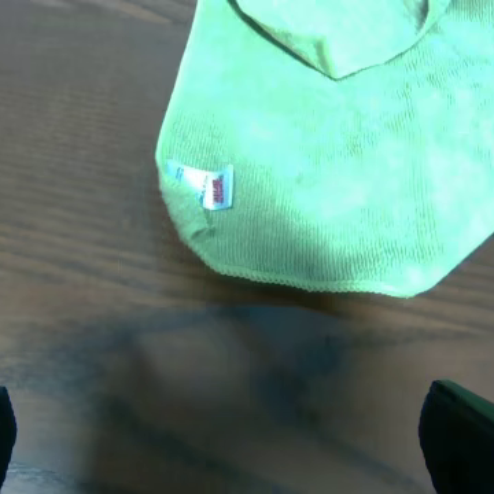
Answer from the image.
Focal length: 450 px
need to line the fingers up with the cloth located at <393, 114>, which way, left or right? right
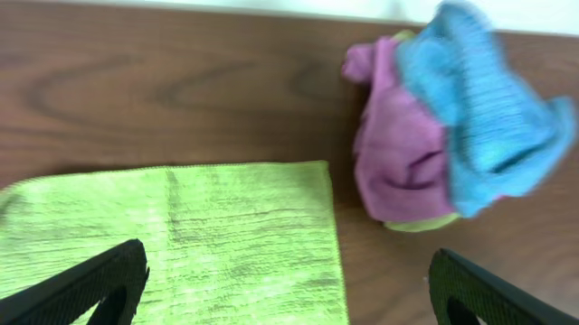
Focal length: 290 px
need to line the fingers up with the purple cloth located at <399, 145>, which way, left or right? right
